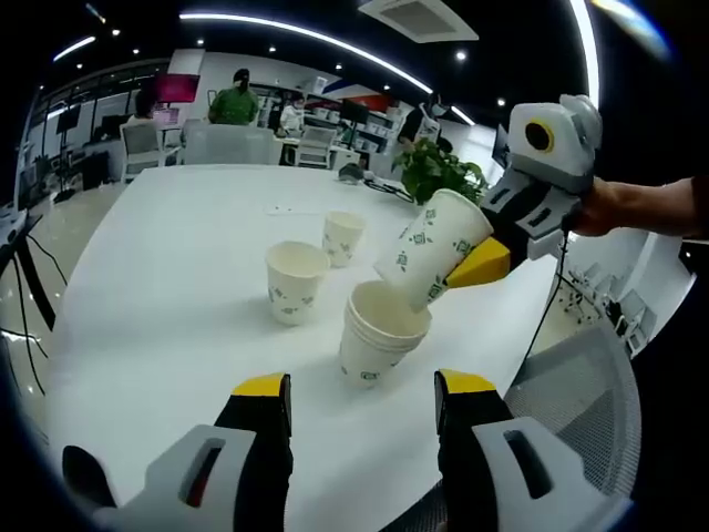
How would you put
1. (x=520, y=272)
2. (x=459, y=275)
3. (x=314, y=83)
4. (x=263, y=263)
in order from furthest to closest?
(x=314, y=83)
(x=520, y=272)
(x=263, y=263)
(x=459, y=275)

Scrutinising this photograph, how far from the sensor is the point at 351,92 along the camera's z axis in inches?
182.29

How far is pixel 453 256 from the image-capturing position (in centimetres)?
15.7

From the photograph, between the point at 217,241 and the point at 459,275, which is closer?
the point at 459,275

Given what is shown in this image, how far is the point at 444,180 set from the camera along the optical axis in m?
0.79

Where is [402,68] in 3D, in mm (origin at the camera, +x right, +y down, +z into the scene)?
(858, -4021, 3427)

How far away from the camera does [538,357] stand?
0.31 metres

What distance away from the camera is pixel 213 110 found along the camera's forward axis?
5.047 feet

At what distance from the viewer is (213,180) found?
66.1cm

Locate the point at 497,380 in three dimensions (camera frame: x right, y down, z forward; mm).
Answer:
(205, 170, 274)

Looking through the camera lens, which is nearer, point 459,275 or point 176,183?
point 459,275

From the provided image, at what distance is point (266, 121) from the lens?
3.93m

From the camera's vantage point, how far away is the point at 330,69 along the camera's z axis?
3.95 m

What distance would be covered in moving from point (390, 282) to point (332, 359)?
13.3 centimetres

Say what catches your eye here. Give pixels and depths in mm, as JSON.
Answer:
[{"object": "cup", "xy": [432, 247], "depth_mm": 162}]

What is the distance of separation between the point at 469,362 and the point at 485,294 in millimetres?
252

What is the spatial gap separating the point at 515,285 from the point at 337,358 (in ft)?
2.03

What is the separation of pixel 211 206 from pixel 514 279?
0.91 m
